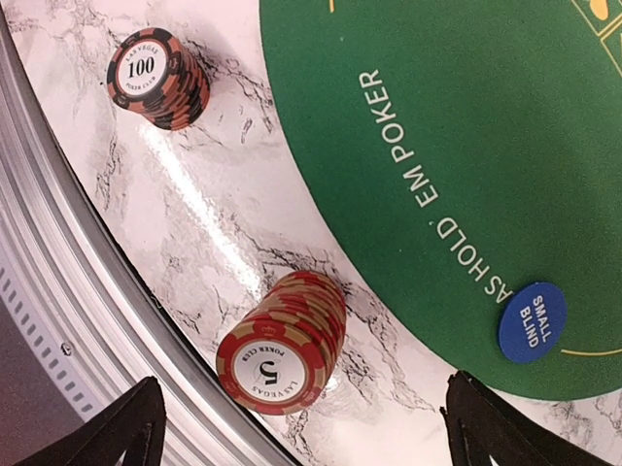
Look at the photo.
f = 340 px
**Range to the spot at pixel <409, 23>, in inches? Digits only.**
5.6

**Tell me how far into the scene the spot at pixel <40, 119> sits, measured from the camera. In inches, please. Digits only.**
6.8

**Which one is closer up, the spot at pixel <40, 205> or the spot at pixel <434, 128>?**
spot at pixel <434, 128>

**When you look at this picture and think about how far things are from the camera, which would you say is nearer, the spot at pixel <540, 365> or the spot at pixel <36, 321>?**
spot at pixel <540, 365>

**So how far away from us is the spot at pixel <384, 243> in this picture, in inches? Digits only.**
6.2

